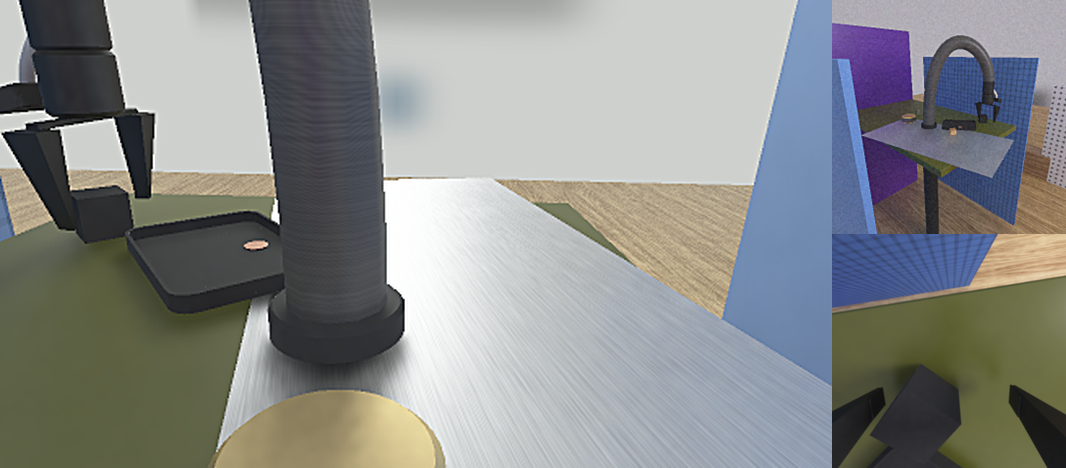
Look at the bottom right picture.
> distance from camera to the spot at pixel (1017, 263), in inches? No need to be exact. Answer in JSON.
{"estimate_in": 34}
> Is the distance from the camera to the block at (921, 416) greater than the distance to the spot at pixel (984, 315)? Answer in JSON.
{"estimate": false}
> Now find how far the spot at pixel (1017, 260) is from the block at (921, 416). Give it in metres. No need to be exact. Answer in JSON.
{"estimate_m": 1.11}
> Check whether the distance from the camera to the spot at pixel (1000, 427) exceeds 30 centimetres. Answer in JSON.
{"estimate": false}
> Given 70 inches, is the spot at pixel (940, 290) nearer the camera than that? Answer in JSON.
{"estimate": true}
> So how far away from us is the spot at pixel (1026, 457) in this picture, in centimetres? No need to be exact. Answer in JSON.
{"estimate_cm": 15}
